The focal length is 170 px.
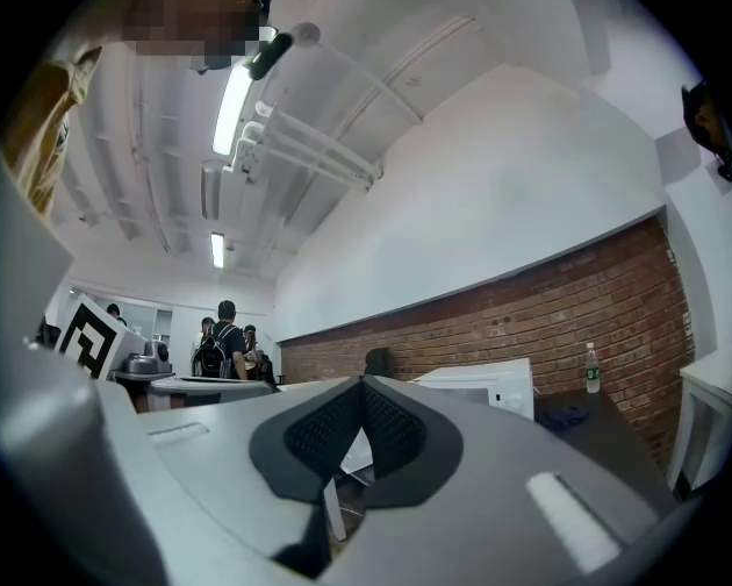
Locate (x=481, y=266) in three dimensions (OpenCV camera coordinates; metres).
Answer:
(0.626, -0.140, 0.841)

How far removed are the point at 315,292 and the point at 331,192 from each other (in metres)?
1.385

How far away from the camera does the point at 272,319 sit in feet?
13.601

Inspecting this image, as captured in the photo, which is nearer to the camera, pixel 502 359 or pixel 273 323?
pixel 502 359

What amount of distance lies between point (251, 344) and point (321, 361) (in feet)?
4.040

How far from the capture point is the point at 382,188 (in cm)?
155.5

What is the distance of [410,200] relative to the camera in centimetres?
127.6

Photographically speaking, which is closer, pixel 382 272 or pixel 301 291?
pixel 382 272

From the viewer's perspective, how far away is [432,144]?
113.6 centimetres

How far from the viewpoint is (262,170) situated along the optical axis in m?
1.686

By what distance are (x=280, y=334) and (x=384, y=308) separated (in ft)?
10.238

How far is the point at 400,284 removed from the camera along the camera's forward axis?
4.159 ft

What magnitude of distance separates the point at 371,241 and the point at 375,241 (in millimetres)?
71

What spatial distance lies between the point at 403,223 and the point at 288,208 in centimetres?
194.2

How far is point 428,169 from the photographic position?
3.813 feet

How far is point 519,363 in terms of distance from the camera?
54.6 cm

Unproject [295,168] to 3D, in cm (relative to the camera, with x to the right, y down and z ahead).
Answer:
(-84.8, -150.6, 175.5)

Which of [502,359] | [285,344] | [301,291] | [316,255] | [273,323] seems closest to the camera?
[502,359]

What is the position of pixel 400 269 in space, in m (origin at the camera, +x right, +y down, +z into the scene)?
(0.256, -0.178, 1.285)

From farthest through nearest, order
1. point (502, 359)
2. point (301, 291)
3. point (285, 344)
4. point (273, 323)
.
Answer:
point (273, 323) > point (285, 344) > point (301, 291) > point (502, 359)

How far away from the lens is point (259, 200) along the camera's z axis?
5.369 ft

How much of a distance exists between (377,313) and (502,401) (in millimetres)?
1069
